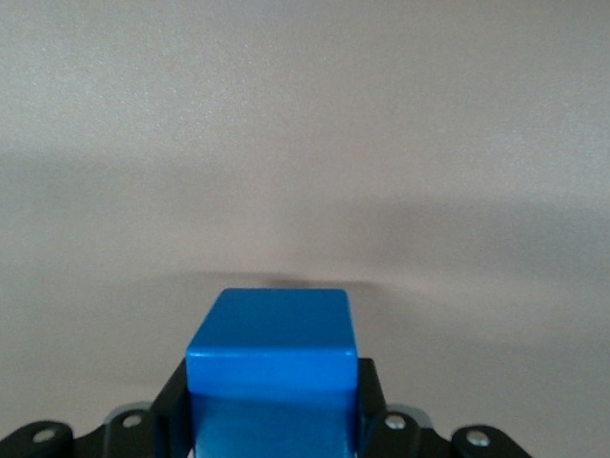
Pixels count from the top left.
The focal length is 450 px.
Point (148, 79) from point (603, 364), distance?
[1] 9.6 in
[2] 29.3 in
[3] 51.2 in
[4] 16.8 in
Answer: 1
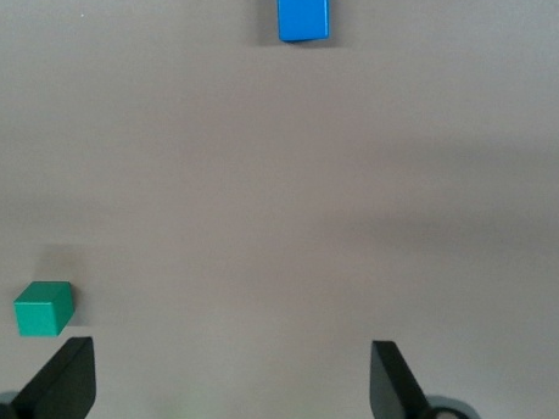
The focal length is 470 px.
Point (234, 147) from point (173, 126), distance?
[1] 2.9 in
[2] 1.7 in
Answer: 1
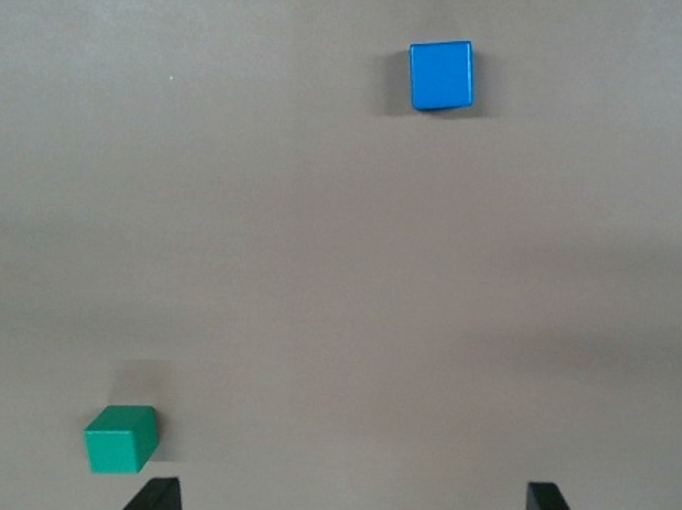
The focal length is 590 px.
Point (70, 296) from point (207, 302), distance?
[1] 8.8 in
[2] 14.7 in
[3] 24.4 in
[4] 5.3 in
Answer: 4
